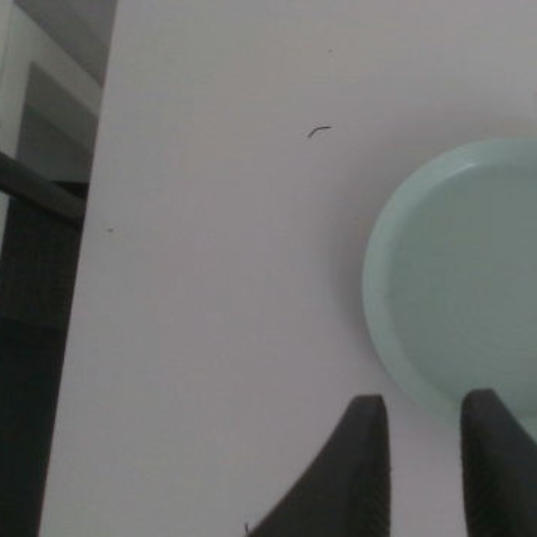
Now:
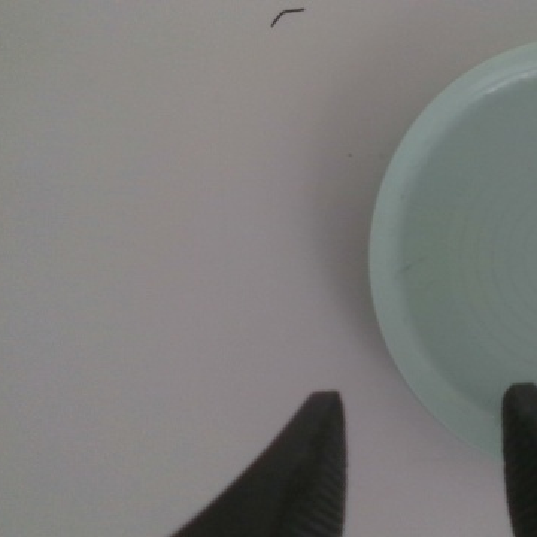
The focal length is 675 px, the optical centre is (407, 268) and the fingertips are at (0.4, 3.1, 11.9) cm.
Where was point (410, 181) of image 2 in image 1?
[394, 233]
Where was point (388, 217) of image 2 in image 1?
[377, 256]
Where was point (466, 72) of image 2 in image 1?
[430, 160]
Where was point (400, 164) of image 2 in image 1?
[386, 221]
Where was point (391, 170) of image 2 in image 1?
[379, 225]
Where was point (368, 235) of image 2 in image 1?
[366, 273]
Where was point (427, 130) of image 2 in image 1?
[405, 199]
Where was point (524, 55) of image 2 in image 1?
[472, 151]
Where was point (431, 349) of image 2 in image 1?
[409, 352]
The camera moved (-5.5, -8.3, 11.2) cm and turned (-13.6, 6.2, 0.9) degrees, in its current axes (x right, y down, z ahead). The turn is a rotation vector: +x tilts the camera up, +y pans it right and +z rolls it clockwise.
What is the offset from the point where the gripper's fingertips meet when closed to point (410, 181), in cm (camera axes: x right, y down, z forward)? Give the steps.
Same point in image 1: (394, 233)
Lens distortion: small
Without the rotation = (394, 233) rotated by (13.6, -6.2, -0.9) degrees = (316, 67)
Disparity in y = 67 − 181 = -114 px
Pixels from centre = 67 − 268 = -201 px
Depth = (focal length × move down − pixels from centre × move ahead) / disparity = (675 × (-8.3) − (-201) × 11.2) / (-114) = (-5602.5 − (-2251.2)) / (-114) = -3351.3 / (-114) = 29.4 cm
Right of the camera = (x − centre x) × depth / focal length = (410 − 407) × 29.4 / 675 = 0.1 cm
Down from the camera = (y − centre y) × depth / focal length = (181 − 268) × 29.4 / 675 = -3.8 cm
Offset = (right, down, depth) − fingertips = (0.1, -3.8, 29.4) − (0.4, 3.1, 11.9) = (-0.3, -6.9, 17.5) cm
Between the fingers? no
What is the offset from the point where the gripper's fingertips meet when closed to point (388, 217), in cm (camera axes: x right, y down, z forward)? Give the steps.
Same point in image 1: (377, 256)
Lens distortion: small
Without the rotation = (377, 256) rotated by (13.6, -6.2, -0.9) degrees = (299, 92)
Disparity in y = 92 − 217 = -125 px
Pixels from centre = 92 − 268 = -176 px
Depth = (focal length × move down − pixels from centre × move ahead) / disparity = (675 × (-8.3) − (-176) × 11.2) / (-125) = (-5602.5 − (-1971.2)) / (-125) = -3631.3 / (-125) = 29.1 cm
Right of the camera = (x − centre x) × depth / focal length = (388 − 407) × 29.1 / 675 = -0.8 cm
Down from the camera = (y − centre y) × depth / focal length = (217 − 268) × 29.1 / 675 = -2.2 cm
Offset = (right, down, depth) − fingertips = (-0.8, -2.2, 29.1) − (0.4, 3.1, 11.9) = (-1.2, -5.3, 17.2) cm
Between the fingers? no
